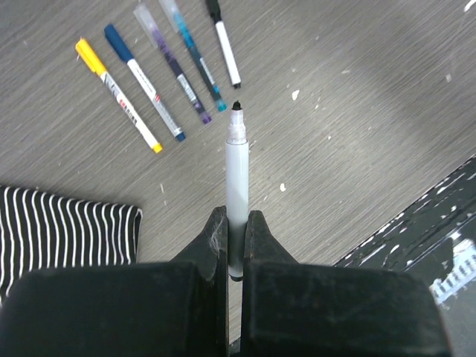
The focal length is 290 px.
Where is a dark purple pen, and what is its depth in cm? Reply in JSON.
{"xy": [143, 15], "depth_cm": 30.7}
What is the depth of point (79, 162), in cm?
32.2
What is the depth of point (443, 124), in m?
0.34
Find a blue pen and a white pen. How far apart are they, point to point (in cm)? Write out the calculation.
Blue pen: at (120, 46), depth ≈ 30.5 cm
White pen: at (236, 150), depth ≈ 11.0 cm
Offset across the image ≈ 17.9 cm
Depth offset = 30.5 - 11.0 = 19.5 cm
Total distance = √(offset across the image² + depth offset²) = √(17.9² + 19.5²) = 26.5 cm
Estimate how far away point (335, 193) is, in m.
0.34
